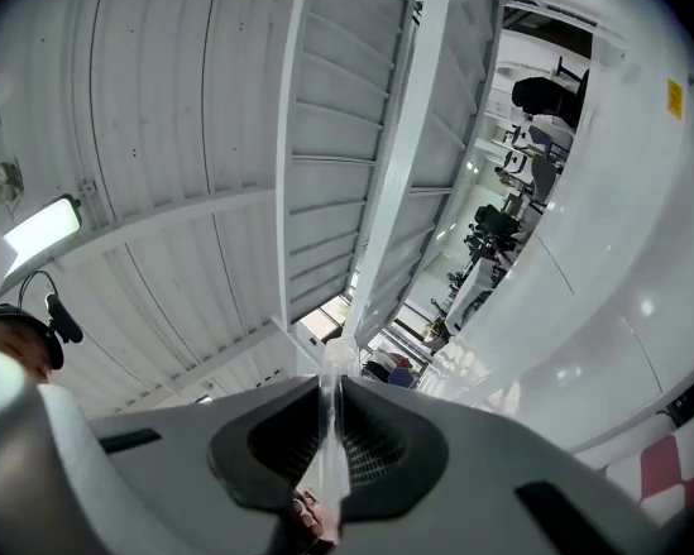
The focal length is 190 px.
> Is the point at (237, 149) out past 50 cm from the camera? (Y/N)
Y
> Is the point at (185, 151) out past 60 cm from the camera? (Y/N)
Y
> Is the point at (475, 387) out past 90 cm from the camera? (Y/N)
N
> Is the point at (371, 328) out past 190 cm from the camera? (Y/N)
N
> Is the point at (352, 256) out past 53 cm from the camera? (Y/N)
Y
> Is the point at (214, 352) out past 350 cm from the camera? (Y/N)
N
